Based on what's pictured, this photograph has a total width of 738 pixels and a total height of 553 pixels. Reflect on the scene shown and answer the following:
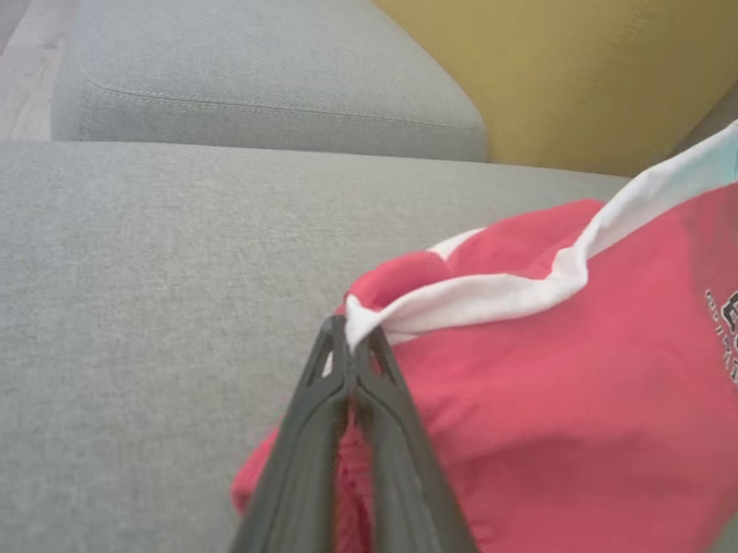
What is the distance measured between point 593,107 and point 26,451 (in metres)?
0.657

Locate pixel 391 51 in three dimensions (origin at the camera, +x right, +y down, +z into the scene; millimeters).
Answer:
(34, -342, 596)

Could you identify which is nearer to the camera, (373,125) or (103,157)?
(103,157)

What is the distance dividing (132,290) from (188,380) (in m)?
0.054

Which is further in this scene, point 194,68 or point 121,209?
point 194,68

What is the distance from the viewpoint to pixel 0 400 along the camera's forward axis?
122mm

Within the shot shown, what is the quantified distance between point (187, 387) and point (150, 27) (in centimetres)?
45.9

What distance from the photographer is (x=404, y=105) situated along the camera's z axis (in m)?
0.507

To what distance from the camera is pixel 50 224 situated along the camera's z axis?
182 millimetres

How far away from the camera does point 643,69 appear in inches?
19.71

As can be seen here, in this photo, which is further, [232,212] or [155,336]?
[232,212]

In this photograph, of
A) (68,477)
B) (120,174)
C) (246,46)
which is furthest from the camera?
(246,46)

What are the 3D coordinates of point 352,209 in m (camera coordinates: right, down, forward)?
(-0.011, -0.044, 0.260)

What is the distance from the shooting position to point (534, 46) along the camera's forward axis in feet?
1.850

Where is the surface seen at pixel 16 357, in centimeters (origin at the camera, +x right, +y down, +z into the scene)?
(-13.3, 3.0, 13.3)

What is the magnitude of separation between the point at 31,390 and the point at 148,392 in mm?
40

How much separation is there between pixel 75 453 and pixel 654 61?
67.7 cm

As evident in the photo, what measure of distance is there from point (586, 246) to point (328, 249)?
5.06 inches

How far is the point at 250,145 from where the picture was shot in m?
0.423

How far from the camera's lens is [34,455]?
0.115 meters

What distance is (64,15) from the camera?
1160mm

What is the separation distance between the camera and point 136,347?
0.491 feet

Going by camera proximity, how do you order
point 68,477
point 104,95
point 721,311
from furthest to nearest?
point 104,95
point 721,311
point 68,477
